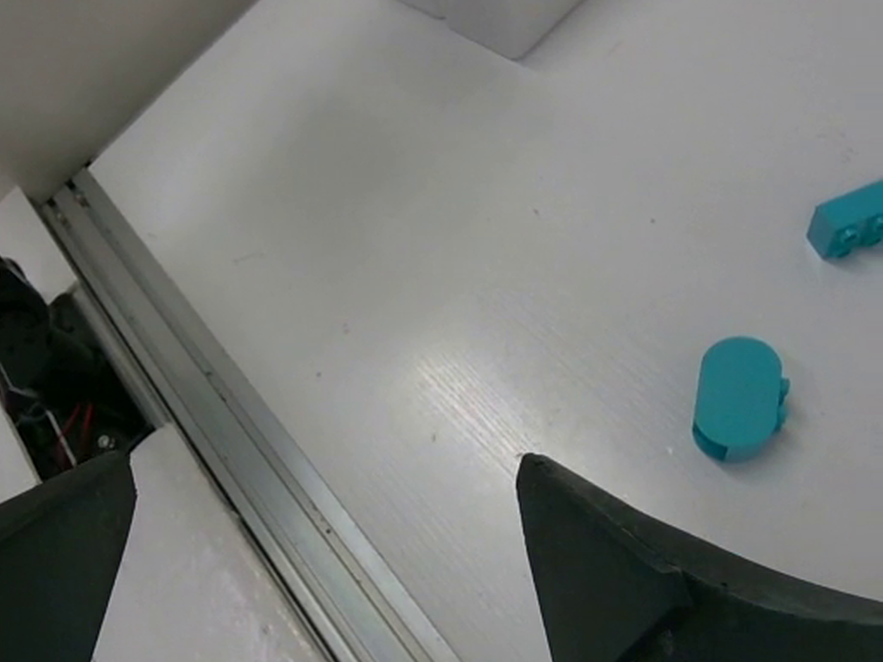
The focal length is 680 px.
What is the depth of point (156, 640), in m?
0.467
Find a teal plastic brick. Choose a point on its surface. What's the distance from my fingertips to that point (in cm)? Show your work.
Where the fingertips would meet: pixel (322, 469), depth ≈ 14.9 cm
Teal plastic brick: pixel (743, 388), depth ≈ 35.3 cm
Ahead = object depth - fingertip depth = 35.3 - 14.9 = 20.4 cm
Right of the fingertips ≈ 21.4 cm
Down from the fingertips ≈ -1.6 cm
Straight-line distance = sqrt(ahead^2 + right^2 + down^2) = sqrt(20.4^2 + 21.4^2 + (-1.6)^2) = 29.6 cm
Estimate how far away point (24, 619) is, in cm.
10.1
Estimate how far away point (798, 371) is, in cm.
37.4
